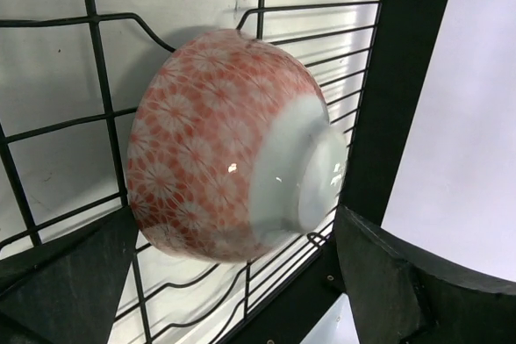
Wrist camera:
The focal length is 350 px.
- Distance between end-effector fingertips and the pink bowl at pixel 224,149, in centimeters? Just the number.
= 3.9
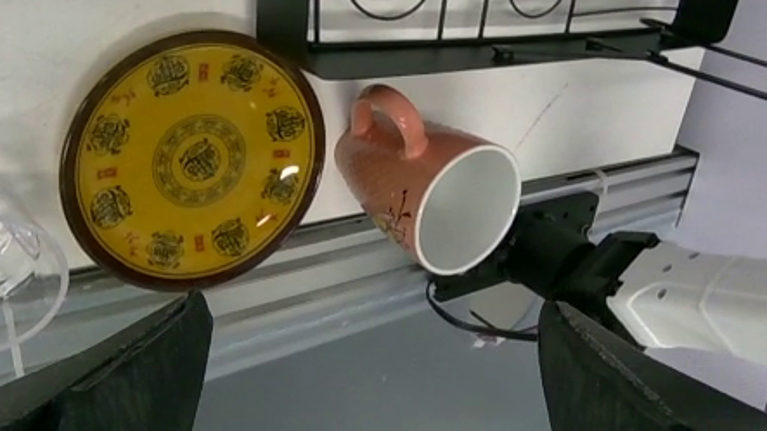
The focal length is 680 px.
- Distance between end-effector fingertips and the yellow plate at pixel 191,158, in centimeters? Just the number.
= 25.9
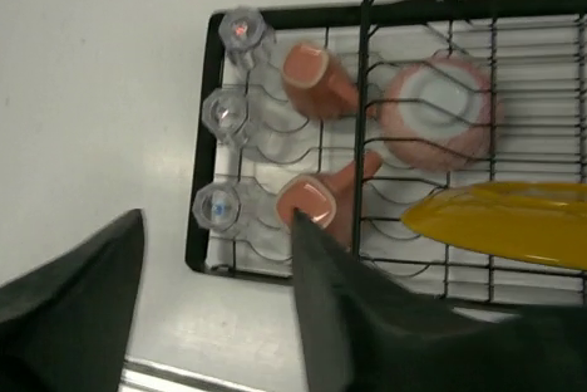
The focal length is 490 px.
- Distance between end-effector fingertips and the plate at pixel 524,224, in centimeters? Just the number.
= 12.5
